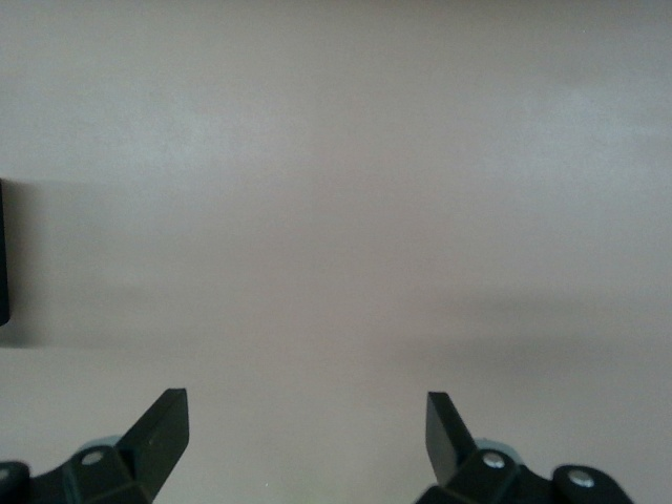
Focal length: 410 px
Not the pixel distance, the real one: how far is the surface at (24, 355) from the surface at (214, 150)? 436 mm.
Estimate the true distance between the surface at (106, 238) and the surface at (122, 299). 94 mm.
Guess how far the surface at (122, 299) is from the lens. 608 mm.
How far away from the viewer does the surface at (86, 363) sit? 621 mm.
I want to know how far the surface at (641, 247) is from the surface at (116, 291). 771 mm.
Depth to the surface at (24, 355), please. 622 mm.
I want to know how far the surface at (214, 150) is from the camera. 578 mm.
